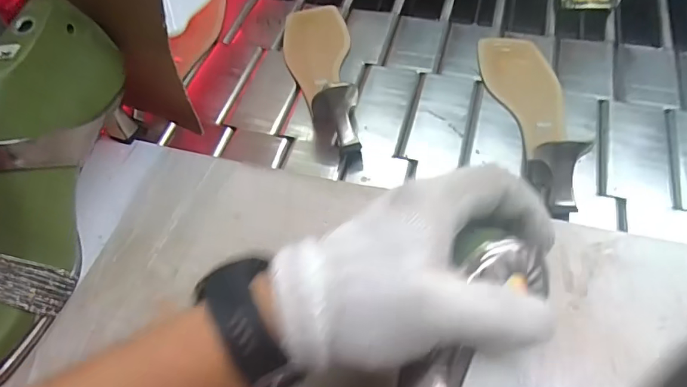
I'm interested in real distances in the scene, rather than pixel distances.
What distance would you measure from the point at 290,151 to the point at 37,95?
23.0 cm

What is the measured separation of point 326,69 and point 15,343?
386 millimetres

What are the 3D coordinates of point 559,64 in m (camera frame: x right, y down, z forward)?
(0.248, -0.148, 0.549)

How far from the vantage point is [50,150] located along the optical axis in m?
0.319

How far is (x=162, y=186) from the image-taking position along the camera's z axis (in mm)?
401

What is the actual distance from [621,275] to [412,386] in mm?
201

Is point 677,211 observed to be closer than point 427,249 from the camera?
No

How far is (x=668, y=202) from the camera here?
1.422 ft

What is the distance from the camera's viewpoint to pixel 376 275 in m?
0.208

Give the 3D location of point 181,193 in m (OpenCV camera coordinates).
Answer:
(-0.134, 0.000, 0.396)

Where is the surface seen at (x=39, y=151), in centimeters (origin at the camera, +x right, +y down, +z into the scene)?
(-19.9, -2.7, 31.3)

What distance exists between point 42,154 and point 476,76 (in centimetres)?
42.2

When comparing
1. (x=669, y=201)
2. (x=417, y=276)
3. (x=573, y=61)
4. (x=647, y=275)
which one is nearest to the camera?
(x=417, y=276)

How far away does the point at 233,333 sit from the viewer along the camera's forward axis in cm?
20.8

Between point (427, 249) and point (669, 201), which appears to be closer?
point (427, 249)

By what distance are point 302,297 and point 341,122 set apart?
0.281m

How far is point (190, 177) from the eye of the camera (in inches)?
15.87

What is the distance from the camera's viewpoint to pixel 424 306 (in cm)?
19.9

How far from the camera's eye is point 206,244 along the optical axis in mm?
367

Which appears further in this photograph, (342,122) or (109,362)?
(342,122)

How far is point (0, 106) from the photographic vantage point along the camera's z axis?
0.954 feet

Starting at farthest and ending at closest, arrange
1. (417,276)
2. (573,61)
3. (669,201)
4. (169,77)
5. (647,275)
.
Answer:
(573,61), (669,201), (169,77), (647,275), (417,276)

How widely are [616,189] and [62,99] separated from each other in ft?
1.521
